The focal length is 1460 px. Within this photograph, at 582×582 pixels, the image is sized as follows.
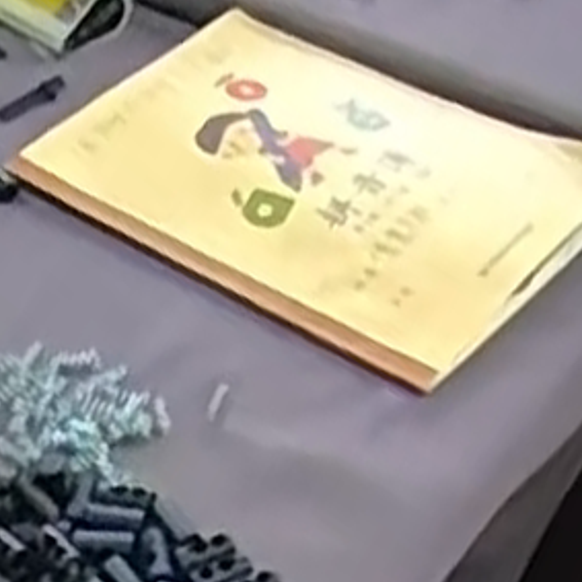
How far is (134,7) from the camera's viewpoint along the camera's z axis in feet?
2.341

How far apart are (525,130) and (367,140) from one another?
0.065 m

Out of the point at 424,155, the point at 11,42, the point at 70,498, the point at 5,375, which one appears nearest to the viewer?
the point at 70,498

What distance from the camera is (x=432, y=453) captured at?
1.559 feet

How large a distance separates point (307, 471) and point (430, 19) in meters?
0.272

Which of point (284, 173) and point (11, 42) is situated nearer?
point (284, 173)

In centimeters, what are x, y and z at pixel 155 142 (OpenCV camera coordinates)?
(-5.5, -6.1, 59.8)

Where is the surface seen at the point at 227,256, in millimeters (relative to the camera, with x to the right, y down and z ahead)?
(-24, -13, 555)

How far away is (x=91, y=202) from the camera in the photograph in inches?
23.02

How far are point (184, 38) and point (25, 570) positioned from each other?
1.083ft

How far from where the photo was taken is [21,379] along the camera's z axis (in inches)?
19.82

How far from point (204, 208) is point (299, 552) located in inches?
6.82

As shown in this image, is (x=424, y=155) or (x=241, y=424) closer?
(x=241, y=424)

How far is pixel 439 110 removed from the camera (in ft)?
2.002

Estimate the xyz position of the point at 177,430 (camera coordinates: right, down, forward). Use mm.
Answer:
(-37, 46, 485)

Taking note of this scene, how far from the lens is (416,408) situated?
0.491m

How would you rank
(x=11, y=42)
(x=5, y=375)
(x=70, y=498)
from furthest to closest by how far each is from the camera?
1. (x=11, y=42)
2. (x=5, y=375)
3. (x=70, y=498)

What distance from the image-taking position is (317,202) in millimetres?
570

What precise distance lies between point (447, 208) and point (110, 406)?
0.157 m

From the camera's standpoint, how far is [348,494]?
462mm

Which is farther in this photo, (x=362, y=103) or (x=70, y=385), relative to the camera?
(x=362, y=103)

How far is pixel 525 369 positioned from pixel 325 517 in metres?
0.100

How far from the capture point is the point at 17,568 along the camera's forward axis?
0.434 m
